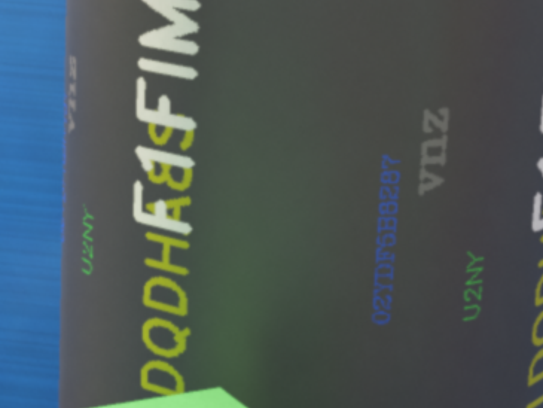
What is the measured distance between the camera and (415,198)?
10.34 inches

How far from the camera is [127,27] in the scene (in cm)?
26.8

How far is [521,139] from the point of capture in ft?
0.884

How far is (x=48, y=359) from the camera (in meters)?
0.384

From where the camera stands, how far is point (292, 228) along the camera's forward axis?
0.262 m
